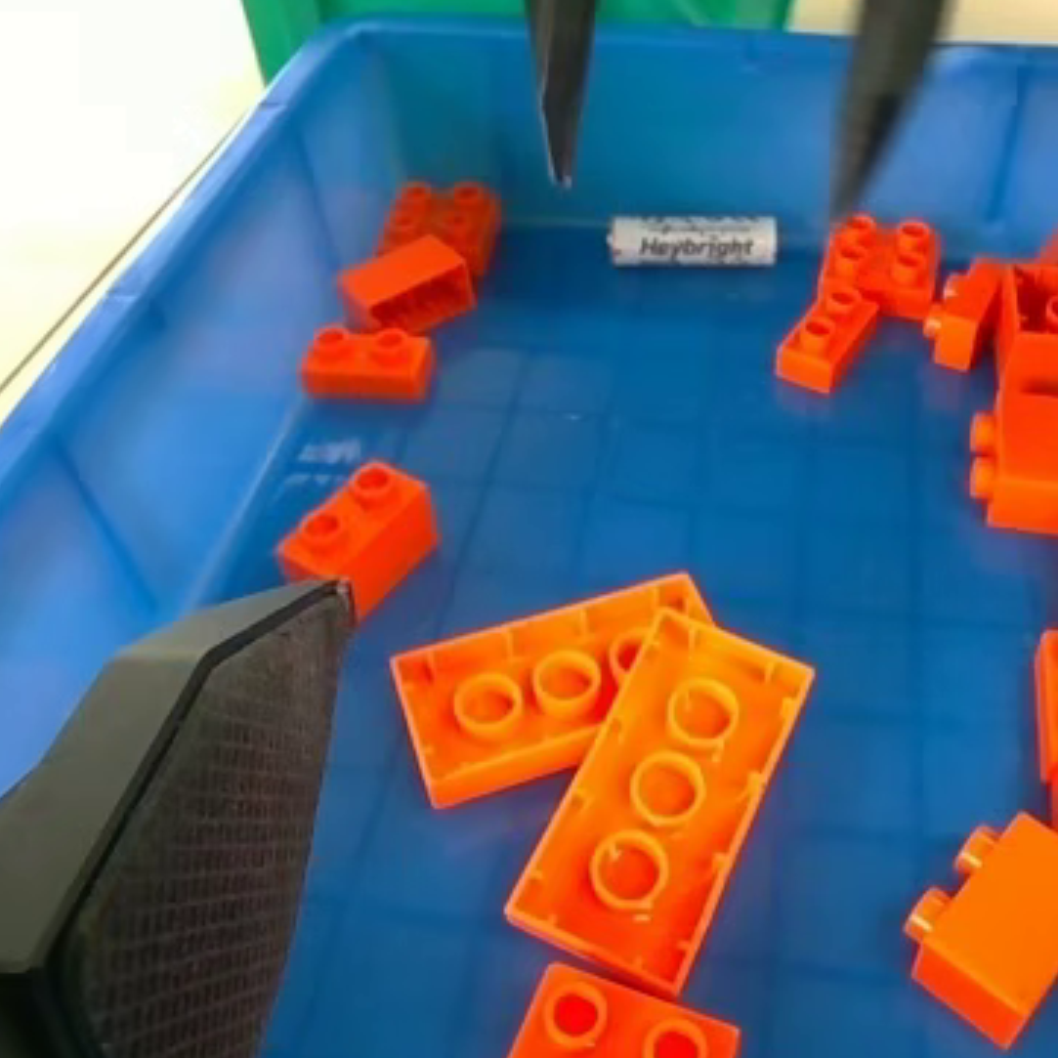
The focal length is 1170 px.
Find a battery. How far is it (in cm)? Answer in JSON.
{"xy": [690, 247], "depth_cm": 31.7}
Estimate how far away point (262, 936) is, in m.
0.078
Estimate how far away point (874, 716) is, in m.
0.222
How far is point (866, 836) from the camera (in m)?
0.205
